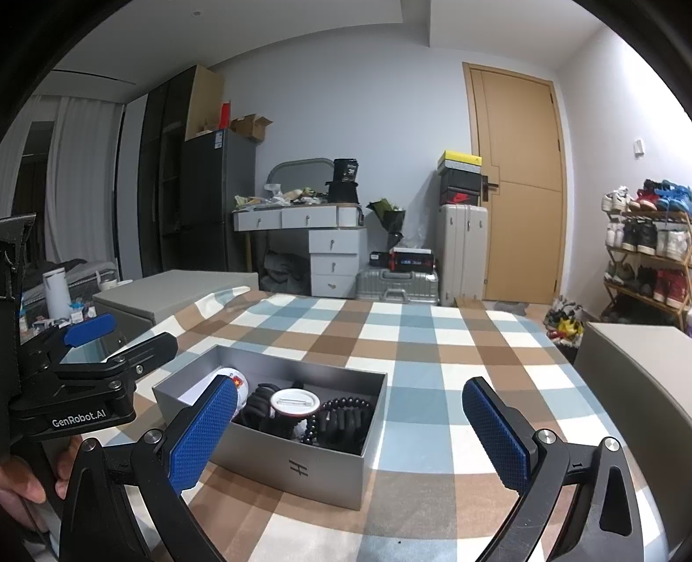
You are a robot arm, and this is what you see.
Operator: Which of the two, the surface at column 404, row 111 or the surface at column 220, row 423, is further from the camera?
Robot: surface at column 404, row 111
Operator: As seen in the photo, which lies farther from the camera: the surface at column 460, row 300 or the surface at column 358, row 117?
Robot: surface at column 358, row 117
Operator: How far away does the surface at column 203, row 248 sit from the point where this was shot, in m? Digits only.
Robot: 1.98
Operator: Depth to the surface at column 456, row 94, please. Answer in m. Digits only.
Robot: 1.73
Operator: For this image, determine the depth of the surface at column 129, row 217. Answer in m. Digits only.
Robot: 2.17
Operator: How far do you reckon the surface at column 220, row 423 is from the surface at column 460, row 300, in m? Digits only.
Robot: 1.61
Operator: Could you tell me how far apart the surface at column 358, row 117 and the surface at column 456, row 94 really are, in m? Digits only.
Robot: 0.87
